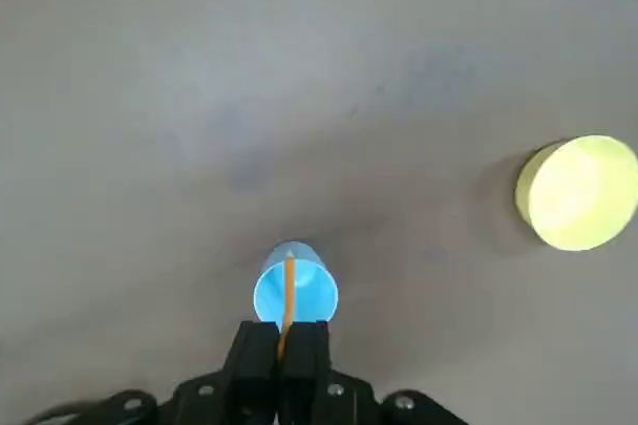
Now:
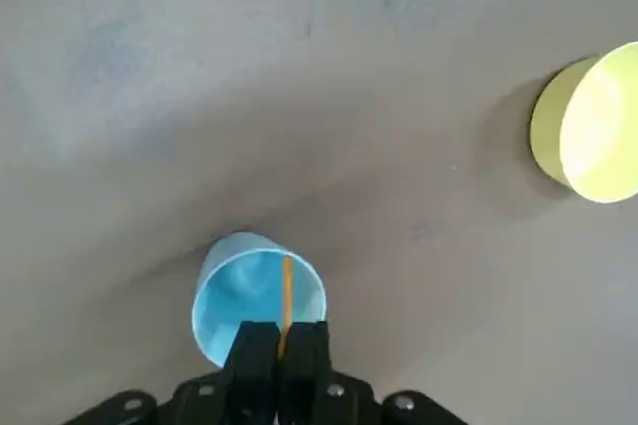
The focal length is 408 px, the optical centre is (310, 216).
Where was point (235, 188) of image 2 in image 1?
[294, 213]
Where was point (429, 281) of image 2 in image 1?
[429, 297]
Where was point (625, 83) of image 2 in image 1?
[595, 162]
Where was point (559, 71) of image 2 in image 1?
[539, 150]
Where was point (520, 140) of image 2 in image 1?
[508, 198]
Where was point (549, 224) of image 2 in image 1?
[532, 264]
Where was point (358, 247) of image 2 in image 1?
[376, 263]
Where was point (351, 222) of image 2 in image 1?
[372, 245]
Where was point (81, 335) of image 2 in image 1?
[182, 299]
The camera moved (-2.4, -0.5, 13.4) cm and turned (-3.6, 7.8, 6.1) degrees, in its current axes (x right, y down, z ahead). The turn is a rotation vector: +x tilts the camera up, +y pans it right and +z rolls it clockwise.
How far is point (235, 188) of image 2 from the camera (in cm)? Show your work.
Same point in image 1: (294, 213)
Lens distortion: small
Without the rotation = (294, 213) rotated by (3.6, -7.8, -6.1) degrees = (236, 192)
Shift in y = 192 − 188 = 4 px, too small to triangulate
Depth ≈ 28.8 cm
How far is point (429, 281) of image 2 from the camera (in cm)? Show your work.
Same point in image 1: (429, 297)
Lens distortion: small
Without the rotation = (429, 297) rotated by (3.6, -7.8, -6.1) degrees = (376, 259)
Shift in x = 376 − 429 = -53 px
Pixels from centre = 376 − 310 = 66 px
Depth = (focal length × move right − pixels from centre × move ahead) ÷ shift = (408 × (-2.4) − 66 × 13.4) ÷ (-53) = (-979.2 − 884.4) ÷ (-53) = -1863.6 ÷ (-53) = 35.2 cm
